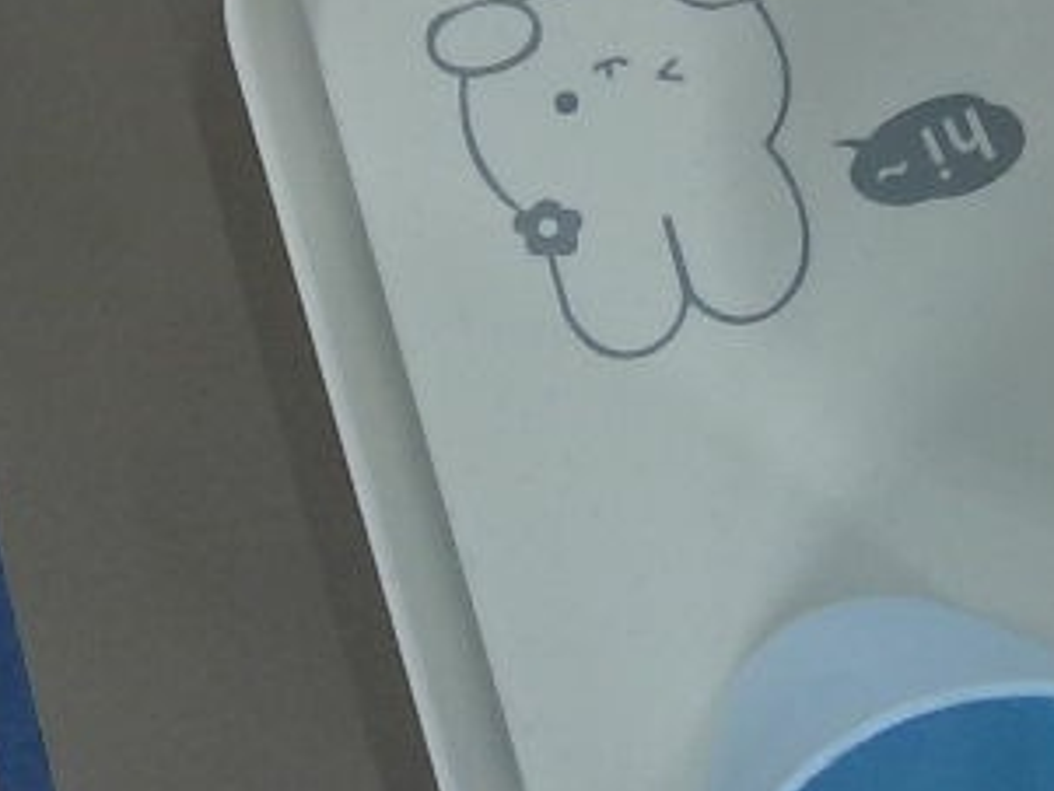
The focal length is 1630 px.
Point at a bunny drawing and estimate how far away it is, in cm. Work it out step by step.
Pixel: (628, 152)
Edges: (497, 196), (790, 111)
Size in pixels = √((790 − 497)² + (196 − 111)²) = 305 px
Actual size ≈ 4.9 cm
Depth = focal length × actual size ÷ size in pixels = 1630 × 4.9 ÷ 305 = 26.2 cm
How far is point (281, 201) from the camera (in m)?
0.255
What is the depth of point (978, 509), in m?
0.263
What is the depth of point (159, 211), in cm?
26.9
